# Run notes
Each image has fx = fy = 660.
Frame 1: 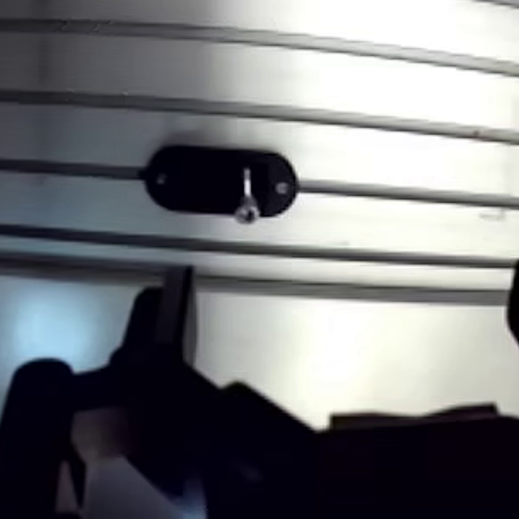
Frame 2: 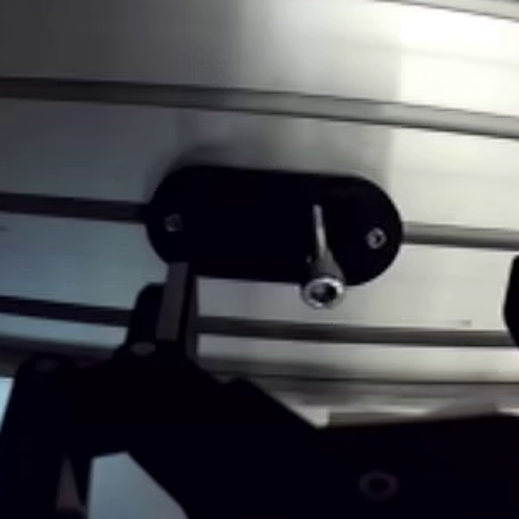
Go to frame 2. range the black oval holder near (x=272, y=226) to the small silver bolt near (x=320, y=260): 3.4 cm.
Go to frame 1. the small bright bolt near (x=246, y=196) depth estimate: 41.5 cm.
